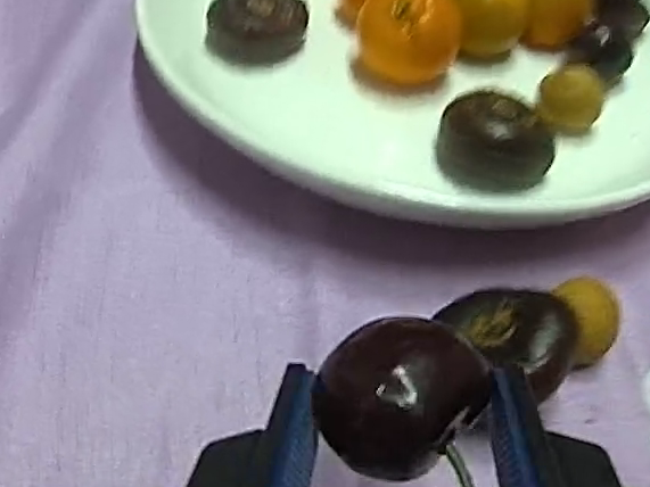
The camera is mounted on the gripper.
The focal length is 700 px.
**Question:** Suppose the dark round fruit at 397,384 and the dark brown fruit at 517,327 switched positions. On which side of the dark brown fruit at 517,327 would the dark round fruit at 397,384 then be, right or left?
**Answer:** Right

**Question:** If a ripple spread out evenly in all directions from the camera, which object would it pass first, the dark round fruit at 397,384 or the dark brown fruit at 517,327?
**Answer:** The dark round fruit

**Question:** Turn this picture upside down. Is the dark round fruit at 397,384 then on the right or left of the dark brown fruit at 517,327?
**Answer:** Right

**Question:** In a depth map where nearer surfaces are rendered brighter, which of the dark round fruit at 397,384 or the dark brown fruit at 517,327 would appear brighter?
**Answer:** The dark round fruit

